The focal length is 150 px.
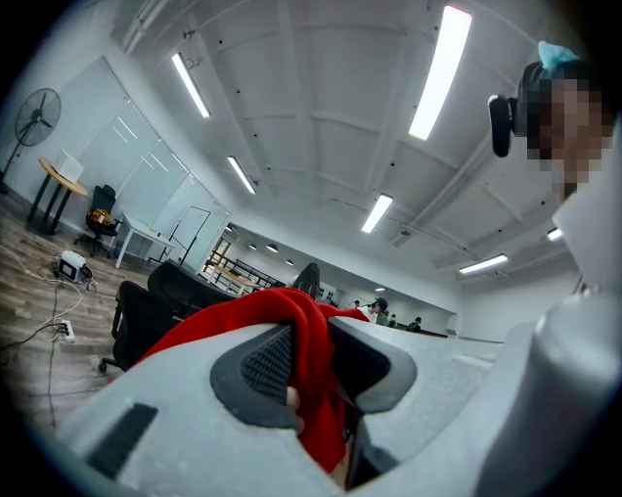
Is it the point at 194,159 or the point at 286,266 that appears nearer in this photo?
the point at 194,159

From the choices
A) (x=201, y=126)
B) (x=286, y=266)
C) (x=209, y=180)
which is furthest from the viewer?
(x=286, y=266)

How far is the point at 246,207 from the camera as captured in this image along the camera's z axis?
16.455ft

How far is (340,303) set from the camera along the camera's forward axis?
17.653ft

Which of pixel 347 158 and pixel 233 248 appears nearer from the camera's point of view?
pixel 347 158

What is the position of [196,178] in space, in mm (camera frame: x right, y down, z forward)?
(-2952, -1794, 3017)

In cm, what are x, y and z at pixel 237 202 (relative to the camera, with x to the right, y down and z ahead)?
(-259.6, -163.4, 475.2)

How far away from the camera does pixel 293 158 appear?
3.19m

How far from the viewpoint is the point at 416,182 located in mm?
2335

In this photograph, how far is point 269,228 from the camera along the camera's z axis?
4.75 metres

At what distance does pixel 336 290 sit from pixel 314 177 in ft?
13.27

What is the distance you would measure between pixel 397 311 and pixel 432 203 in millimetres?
4303

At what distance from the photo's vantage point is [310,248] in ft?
14.69

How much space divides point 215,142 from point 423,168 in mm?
4795

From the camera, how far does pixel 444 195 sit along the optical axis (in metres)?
1.96

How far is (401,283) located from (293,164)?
4.49m

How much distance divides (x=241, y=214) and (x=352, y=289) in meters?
4.95

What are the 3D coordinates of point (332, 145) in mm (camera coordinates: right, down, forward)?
(410, -2022, 2525)

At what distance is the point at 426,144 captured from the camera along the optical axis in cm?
160.7

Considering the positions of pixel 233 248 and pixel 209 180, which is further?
pixel 233 248

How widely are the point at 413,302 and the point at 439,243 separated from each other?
2.68 meters

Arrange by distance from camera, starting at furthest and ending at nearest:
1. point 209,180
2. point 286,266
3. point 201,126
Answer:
point 286,266
point 209,180
point 201,126

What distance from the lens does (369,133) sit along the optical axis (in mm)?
2001
